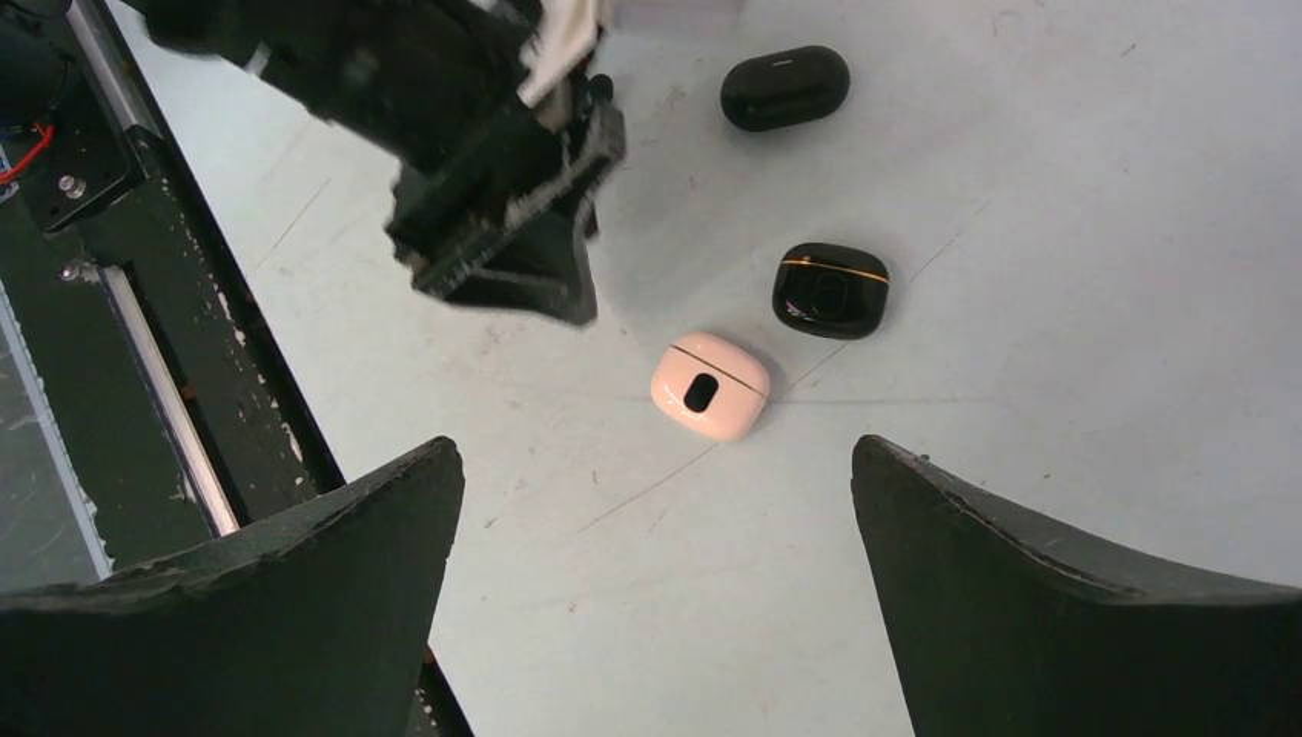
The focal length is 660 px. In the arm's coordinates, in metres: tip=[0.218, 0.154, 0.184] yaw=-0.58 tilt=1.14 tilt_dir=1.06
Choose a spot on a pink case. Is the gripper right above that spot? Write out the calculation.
Pink case: pixel (707, 383)
Where the gripper would land: (710, 496)
Offset right in the picture ≈ 0.002 m
Offset up in the picture ≈ 0.050 m
Picture right, in the arm's axes = (cos(yaw), sin(yaw)) = (cos(-0.58), sin(-0.58)) = (0.836, -0.548)
Picture up, in the arm's axes = (-sin(yaw), cos(yaw)) = (0.548, 0.836)
Move = offset right · picture right + offset up · picture up = 0.002 · (0.836, -0.548) + 0.050 · (0.548, 0.836) = (0.029, 0.041) m
Target = tip + move = (0.218, 0.154) + (0.029, 0.041) = (0.247, 0.195) m
Distance to move = √(0.029² + 0.041²) = 0.050 m
Lined up (within 0.02 m)? 0.050 ≥ 0.02, so no
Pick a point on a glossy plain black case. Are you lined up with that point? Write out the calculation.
Glossy plain black case: pixel (834, 280)
Where the gripper would land: (710, 496)
Offset right in the picture ≈ 0.063 m
Offset up in the picture ≈ 0.097 m
Picture right, in the arm's axes = (cos(yaw), sin(yaw)) = (cos(-0.58), sin(-0.58)) = (0.836, -0.548)
Picture up, in the arm's axes = (-sin(yaw), cos(yaw)) = (0.548, 0.836)
Move = offset right · picture right + offset up · picture up = 0.063 · (0.836, -0.548) + 0.097 · (0.548, 0.836) = (0.106, 0.047) m
Target = tip + move = (0.218, 0.154) + (0.106, 0.047) = (0.324, 0.201) m
Distance to move = √(0.106² + 0.047²) = 0.116 m
Lined up (within 0.02 m)? 0.116 ≥ 0.02, so no
